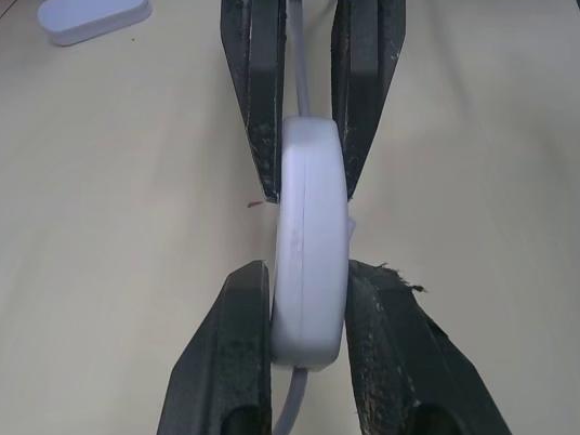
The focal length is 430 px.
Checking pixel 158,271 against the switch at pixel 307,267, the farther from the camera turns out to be pixel 158,271.
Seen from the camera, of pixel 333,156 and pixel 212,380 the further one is pixel 333,156.
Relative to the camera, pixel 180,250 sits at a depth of 18.0 centimeters.
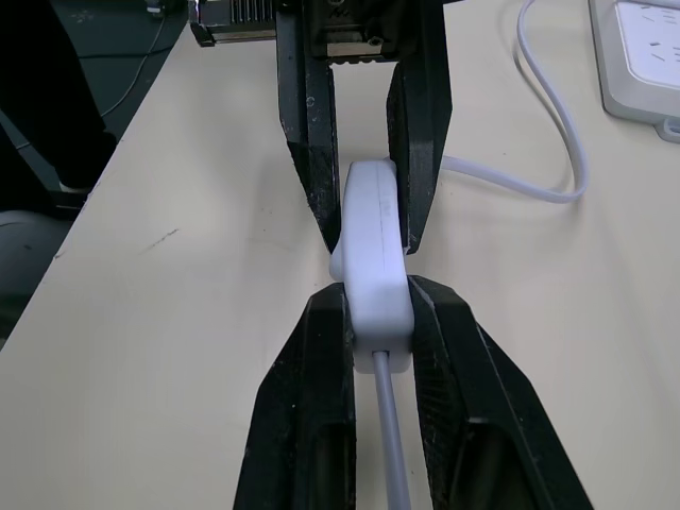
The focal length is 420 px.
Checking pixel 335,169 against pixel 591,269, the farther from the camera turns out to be pixel 591,269.
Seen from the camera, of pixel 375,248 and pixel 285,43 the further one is pixel 285,43.
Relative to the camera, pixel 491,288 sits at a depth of 18.8 centimeters.
